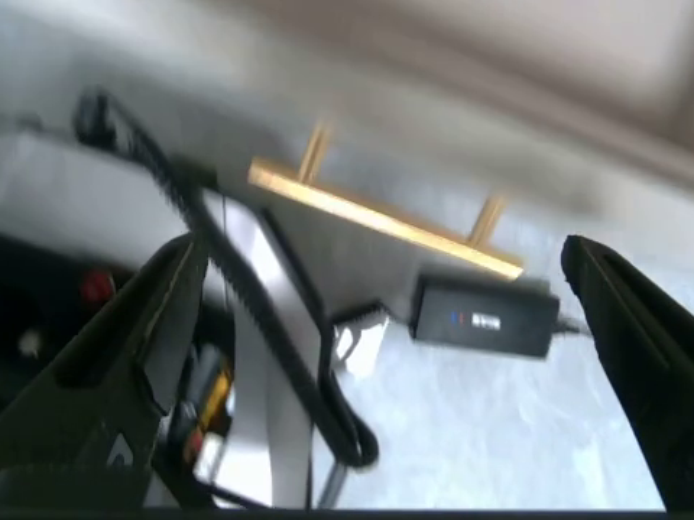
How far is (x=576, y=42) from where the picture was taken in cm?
26.7

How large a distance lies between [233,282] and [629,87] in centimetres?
29.4

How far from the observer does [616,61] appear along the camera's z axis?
0.881 feet

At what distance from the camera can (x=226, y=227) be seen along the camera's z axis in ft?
1.215

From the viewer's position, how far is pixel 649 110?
0.275 metres

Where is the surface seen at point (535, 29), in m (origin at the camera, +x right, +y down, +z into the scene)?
(0.107, -0.131, 0.265)

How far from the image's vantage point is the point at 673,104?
0.894 ft

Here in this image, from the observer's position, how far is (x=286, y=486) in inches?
18.00

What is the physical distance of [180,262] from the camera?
0.351 ft

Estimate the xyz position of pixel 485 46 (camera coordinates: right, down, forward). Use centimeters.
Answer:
(7.9, -12.3, 27.0)

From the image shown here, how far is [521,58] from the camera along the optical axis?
270 mm

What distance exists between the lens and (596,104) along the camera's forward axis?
27.6 cm

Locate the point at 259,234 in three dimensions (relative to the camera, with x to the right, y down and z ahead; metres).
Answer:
(-0.069, -0.020, 0.375)
